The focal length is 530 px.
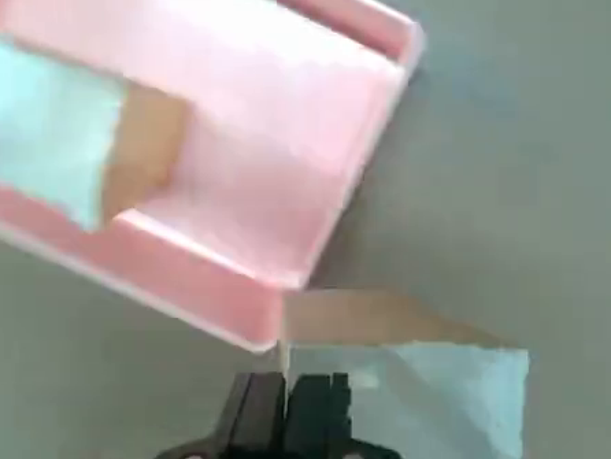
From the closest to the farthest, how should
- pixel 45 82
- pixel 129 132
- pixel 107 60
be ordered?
pixel 45 82 < pixel 129 132 < pixel 107 60

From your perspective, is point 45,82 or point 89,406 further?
point 89,406

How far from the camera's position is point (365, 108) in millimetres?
424

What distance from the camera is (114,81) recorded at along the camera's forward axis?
305mm

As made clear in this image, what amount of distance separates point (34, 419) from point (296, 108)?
392 mm

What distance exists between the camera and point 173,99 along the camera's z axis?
0.394m

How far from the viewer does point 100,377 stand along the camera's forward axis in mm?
502

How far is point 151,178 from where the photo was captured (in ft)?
1.304

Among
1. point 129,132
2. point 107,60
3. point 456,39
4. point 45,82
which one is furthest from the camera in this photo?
point 107,60

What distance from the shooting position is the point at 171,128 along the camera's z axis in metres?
0.405

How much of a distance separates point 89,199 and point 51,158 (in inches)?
1.24

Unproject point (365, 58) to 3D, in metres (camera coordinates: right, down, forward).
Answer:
(0.047, -0.134, 0.415)

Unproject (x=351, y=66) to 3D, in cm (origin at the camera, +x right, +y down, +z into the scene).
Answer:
(3.6, -12.9, 41.8)

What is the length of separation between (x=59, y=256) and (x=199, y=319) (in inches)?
4.13

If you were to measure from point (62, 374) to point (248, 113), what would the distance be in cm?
30.5

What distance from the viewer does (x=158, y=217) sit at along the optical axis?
18.15 inches

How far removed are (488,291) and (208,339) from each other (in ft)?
0.824

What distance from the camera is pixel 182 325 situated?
0.483m

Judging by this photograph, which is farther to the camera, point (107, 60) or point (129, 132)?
point (107, 60)

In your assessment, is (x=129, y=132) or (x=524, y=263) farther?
(x=524, y=263)

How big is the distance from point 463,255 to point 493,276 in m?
0.032

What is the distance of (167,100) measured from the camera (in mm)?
381

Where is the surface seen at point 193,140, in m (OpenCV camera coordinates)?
(-0.092, -0.074, 0.444)
